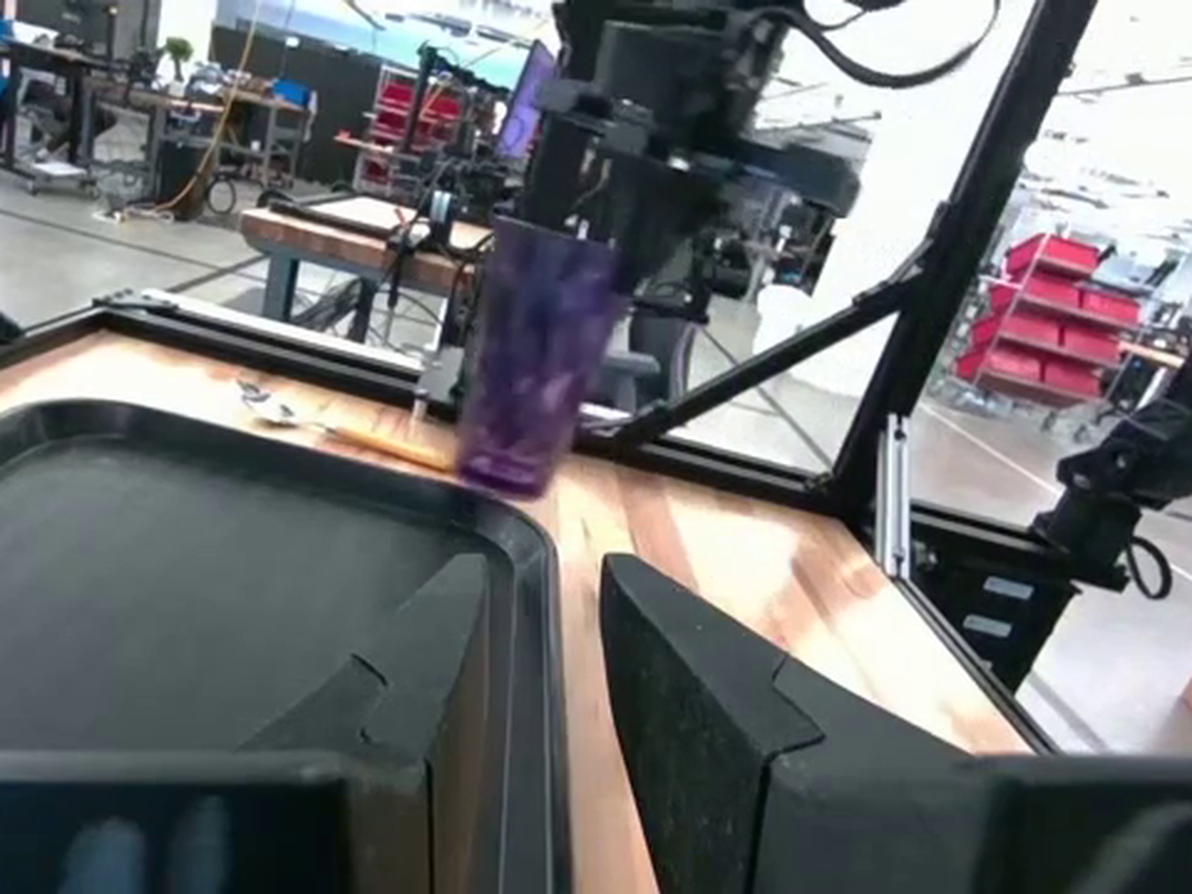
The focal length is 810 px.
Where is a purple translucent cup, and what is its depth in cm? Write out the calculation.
Location: (550, 311)
Endpoints: (474, 350), (594, 373)
Size in pixels = √((594 − 474)² + (373 − 350)²) = 122 px
Real size ≈ 7.3 cm
Distance = focal length × real size / size in pixels = 810 × 7.3 / 122 = 48.5 cm
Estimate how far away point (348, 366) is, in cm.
80.9
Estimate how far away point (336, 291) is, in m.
2.372
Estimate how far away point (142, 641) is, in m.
0.363
